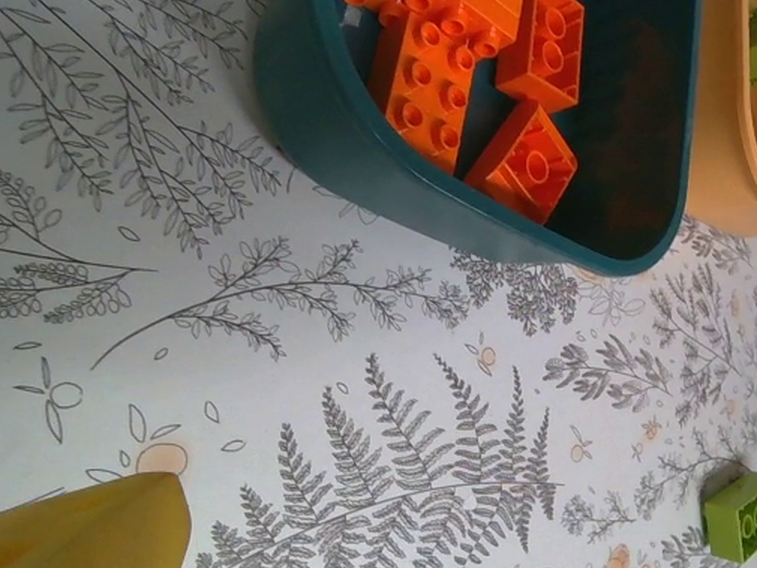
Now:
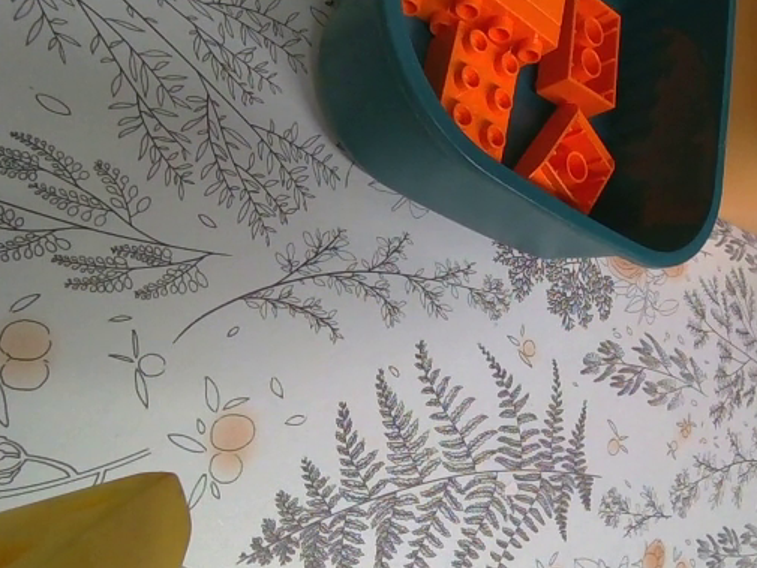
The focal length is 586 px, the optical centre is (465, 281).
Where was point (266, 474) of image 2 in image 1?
[200, 505]
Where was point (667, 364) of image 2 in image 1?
[632, 366]
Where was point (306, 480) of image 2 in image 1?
[246, 509]
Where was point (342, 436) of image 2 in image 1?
[286, 460]
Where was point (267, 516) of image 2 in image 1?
[203, 550]
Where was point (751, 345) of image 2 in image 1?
[717, 342]
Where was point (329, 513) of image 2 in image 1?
[271, 542]
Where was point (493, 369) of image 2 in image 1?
[450, 380]
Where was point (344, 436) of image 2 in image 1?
[287, 460]
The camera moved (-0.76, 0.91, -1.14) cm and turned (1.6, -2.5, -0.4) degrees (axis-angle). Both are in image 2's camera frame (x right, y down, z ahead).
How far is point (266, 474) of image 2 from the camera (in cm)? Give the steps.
Same point in image 1: (200, 505)
Lens distortion: small
Corrected for the turn = (200, 505) rotated by (-1.6, 2.5, 0.4) degrees = (226, 518)
Shift in y = 518 - 474 = 44 px
Pixels from centre = 518 - 281 = 237 px
Depth = (focal length * move down - pixels from centre * move ahead) / shift = (586 * 0.91 - 237 * (-1.14)) / 44 = (533.26 - (-270.18)) / 44 = 803.44 / 44 = 18.3 cm
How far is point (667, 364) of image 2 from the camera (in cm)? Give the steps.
Same point in image 1: (632, 366)
Lens distortion: small
Corrected for the turn = (632, 366) rotated by (-1.6, 2.5, 0.4) degrees = (660, 385)
Shift in y = 385 - 364 = 21 px
Pixels from centre = 385 - 281 = 104 px
Depth = (focal length * move down - pixels from centre * move ahead) / shift = (586 * 0.91 - 104 * (-1.14)) / 21 = (533.26 - (-118.56)) / 21 = 651.82 / 21 = 31.0 cm
